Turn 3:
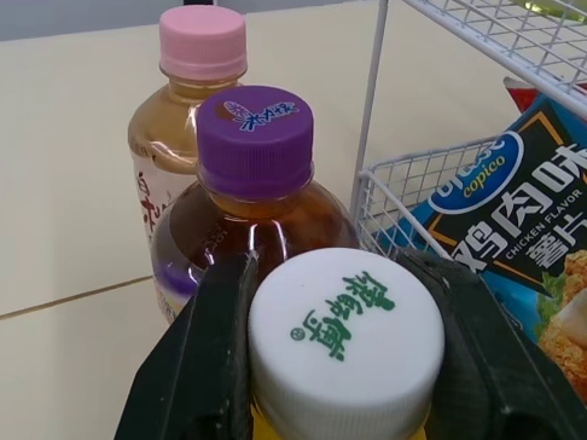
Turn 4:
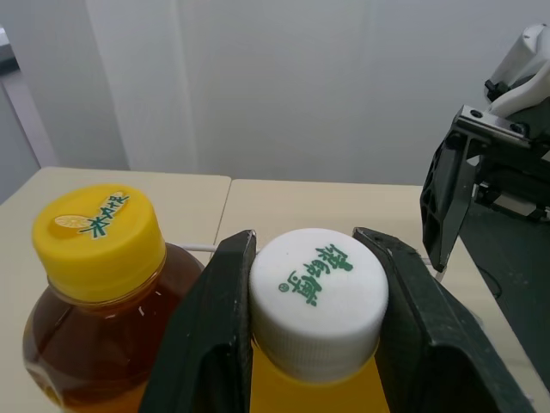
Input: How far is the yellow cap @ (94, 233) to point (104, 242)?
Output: Roughly 0.004m.
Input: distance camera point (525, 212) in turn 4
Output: 0.165m or so.
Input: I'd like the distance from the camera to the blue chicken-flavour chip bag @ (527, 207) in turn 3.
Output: It's 0.203m away.
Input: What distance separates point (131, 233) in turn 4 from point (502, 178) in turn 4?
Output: That's roughly 0.160m.
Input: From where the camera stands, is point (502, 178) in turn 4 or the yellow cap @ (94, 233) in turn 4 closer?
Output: Closer: the yellow cap @ (94, 233) in turn 4
